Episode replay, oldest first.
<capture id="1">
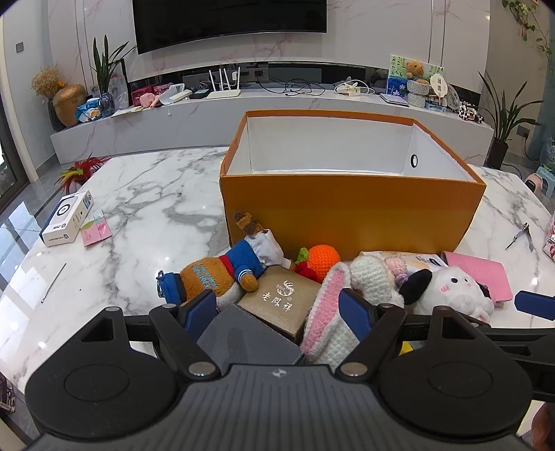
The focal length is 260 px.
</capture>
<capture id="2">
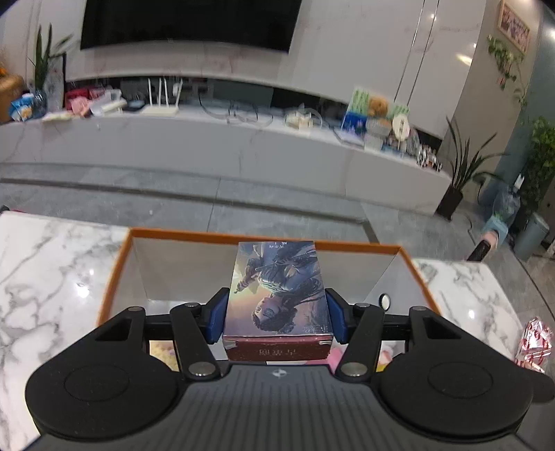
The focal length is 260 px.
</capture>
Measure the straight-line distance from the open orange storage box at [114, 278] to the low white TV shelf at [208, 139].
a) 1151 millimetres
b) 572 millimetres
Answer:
a)
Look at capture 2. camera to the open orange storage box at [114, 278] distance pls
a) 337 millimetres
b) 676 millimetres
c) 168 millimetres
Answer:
c)
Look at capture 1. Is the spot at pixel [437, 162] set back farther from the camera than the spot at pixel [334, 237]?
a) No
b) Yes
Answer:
b)
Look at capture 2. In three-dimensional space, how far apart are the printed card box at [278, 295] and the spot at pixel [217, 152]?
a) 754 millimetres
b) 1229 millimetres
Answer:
b)
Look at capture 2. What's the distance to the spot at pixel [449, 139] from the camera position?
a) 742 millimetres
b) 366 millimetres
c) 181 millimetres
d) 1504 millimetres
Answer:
d)
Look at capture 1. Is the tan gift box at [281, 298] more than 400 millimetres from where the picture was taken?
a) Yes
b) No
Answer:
b)
